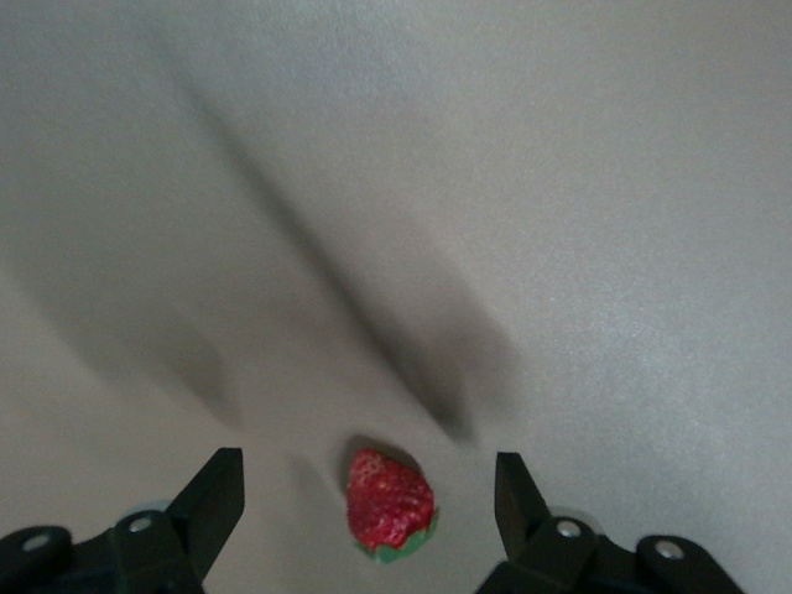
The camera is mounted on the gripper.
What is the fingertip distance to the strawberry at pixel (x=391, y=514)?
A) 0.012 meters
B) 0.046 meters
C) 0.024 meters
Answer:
A) 0.012 meters
